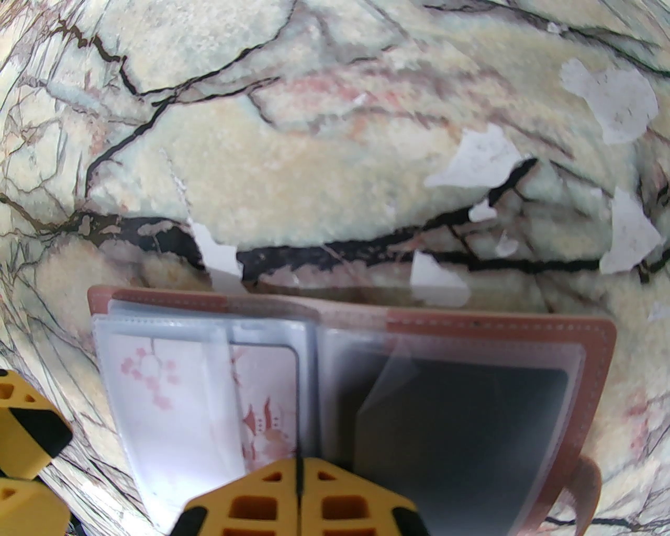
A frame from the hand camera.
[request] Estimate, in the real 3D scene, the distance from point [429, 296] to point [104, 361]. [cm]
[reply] 9.9 centimetres
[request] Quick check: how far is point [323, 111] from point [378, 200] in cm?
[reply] 2.8 centimetres
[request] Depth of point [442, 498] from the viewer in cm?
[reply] 7.6 centimetres
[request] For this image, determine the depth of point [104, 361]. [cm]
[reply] 9.8 centimetres
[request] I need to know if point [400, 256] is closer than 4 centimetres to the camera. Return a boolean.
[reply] false
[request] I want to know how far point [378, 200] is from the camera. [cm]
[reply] 8.4 centimetres
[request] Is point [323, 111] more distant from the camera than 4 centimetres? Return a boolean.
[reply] true
